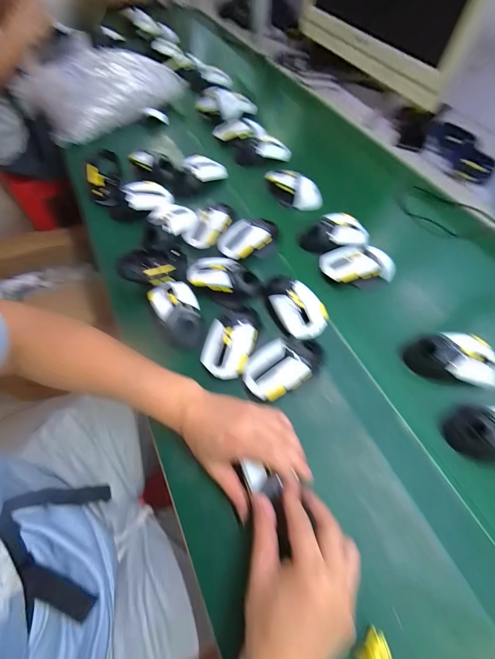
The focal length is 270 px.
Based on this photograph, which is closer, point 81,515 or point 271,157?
point 81,515

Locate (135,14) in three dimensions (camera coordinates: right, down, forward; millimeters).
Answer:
(-439, -1232, 1058)

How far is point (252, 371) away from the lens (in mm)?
367

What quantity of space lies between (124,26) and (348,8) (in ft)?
2.612

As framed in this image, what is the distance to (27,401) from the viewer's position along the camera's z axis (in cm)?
104.7

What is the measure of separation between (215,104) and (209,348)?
2.194 feet

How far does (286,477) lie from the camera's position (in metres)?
0.278

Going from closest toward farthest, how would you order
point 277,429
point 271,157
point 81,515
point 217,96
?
1. point 277,429
2. point 81,515
3. point 271,157
4. point 217,96

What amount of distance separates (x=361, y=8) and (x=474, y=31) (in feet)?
1.992

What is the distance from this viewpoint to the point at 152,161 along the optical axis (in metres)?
0.568

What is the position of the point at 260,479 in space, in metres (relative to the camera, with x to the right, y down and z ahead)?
(0.014, 0.162, 0.292)

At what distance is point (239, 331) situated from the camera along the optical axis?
377 millimetres

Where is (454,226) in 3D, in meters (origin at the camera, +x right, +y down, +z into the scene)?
(0.422, -0.210, 0.552)

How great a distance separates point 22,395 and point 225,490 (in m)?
1.099

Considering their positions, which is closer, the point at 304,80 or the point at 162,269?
the point at 162,269

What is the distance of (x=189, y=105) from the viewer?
27.97 inches

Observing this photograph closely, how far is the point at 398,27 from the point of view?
1014 mm

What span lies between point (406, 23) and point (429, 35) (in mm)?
154

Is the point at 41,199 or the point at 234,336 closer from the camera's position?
the point at 234,336

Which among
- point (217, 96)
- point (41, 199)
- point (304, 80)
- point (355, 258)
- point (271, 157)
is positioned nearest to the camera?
point (355, 258)

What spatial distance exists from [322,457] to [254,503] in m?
0.123

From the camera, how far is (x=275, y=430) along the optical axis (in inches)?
11.85

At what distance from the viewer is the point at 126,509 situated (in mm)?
424
